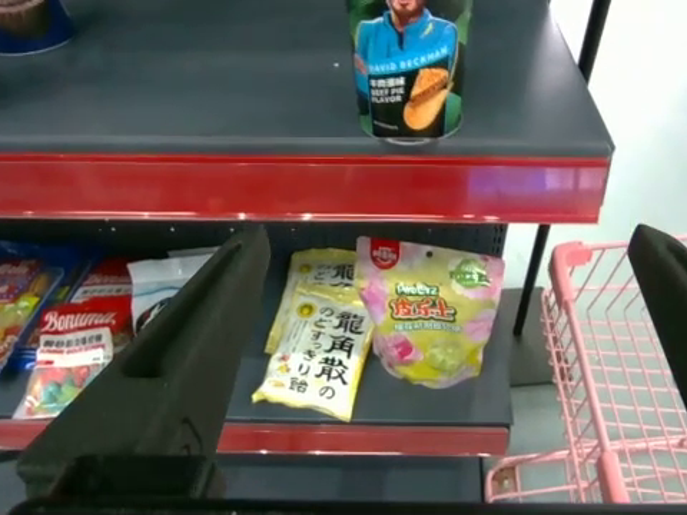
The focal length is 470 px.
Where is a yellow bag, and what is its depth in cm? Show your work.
Position in the image: (318, 344)
Opposite edges: (301, 406), (330, 298)
Size in the image = sqrt((330 - 301)^2 + (406 - 298)^2) = 112 px
Actual size ≈ 15.8 cm
Distance from the camera = focal length * actual size / size in the image = 470 * 15.8 / 112 = 66.3 cm
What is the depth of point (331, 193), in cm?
28.0
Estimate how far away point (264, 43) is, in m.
0.384
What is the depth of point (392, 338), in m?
0.583
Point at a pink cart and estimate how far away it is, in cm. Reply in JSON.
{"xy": [610, 474], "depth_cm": 34.7}
